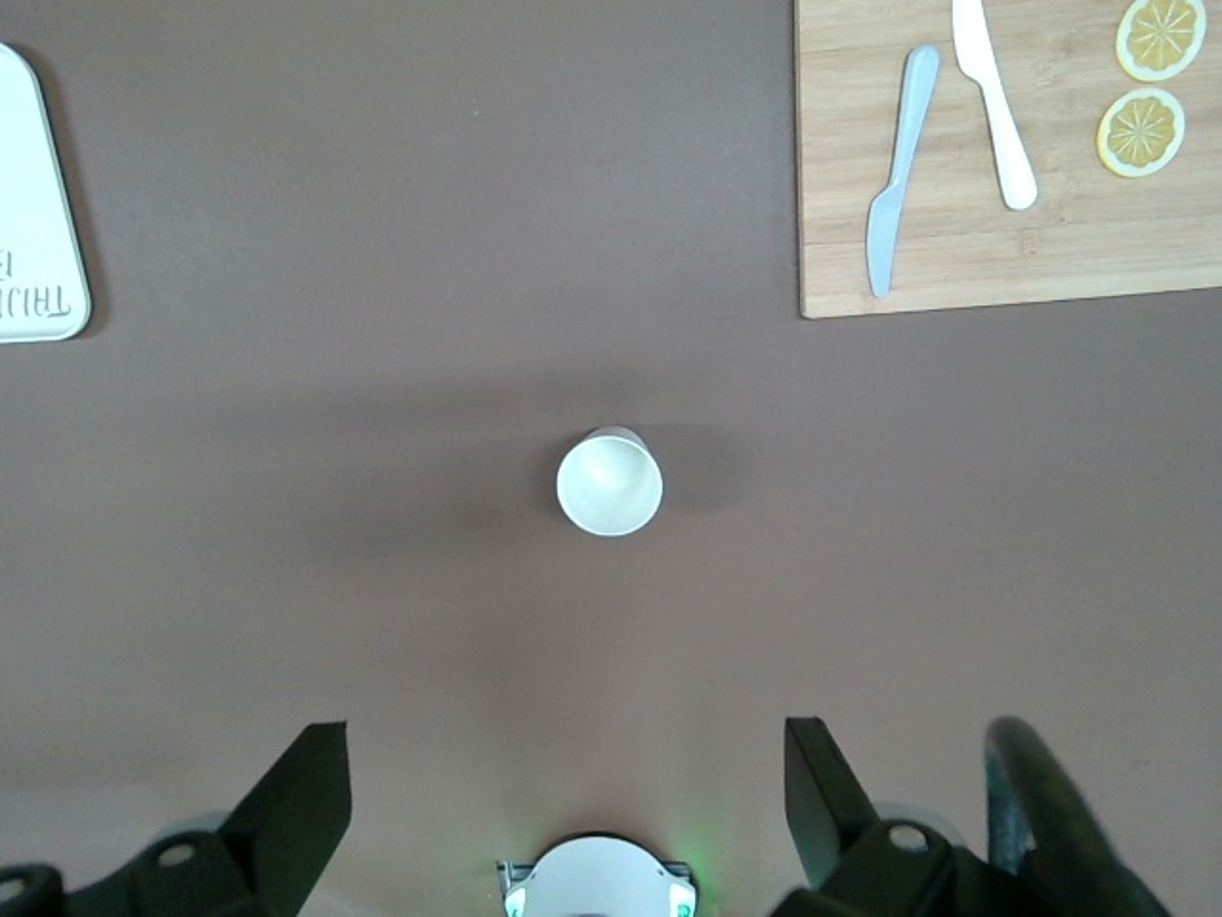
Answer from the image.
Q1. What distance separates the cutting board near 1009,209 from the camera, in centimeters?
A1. Somewhere near 54.6 centimeters.

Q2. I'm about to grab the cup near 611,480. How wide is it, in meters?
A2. Probably around 0.081 meters.

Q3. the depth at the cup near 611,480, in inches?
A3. Close to 23.3 inches.

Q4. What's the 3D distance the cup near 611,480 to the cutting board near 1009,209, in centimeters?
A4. Somewhere around 36.2 centimeters.

